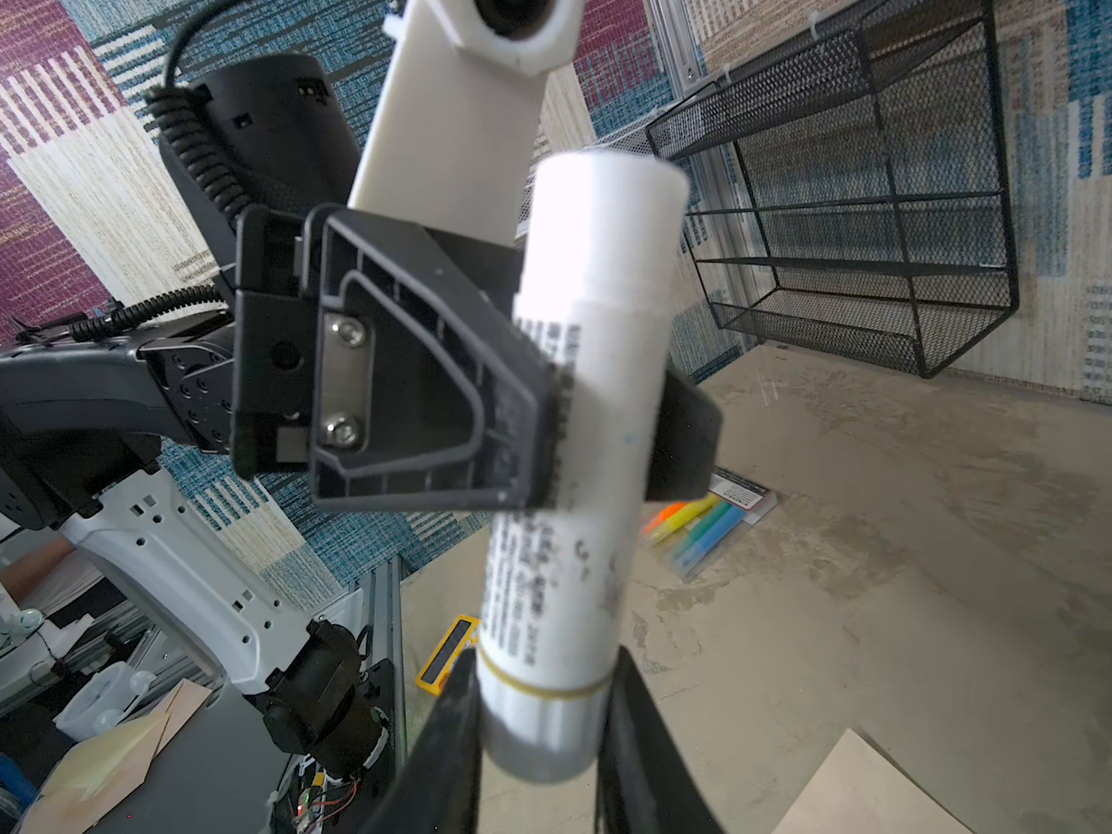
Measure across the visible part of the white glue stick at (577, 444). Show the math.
True size ≈ 9.0 cm
Endpoints: (537, 781), (612, 151)
Apparent size = √((612 - 537)² + (781 - 151)²) = 634 px
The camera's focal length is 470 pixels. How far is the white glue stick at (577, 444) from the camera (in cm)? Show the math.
Depth = focal length × true size / apparent size = 470 × 9.0 / 634 = 6.7 cm
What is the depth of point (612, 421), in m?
0.066
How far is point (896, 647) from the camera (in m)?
0.349
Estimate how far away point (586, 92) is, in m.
0.696
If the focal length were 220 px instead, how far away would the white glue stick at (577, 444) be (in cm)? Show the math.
Depth = focal length × true size / apparent size = 220 × 9.0 / 634 = 3.1 cm
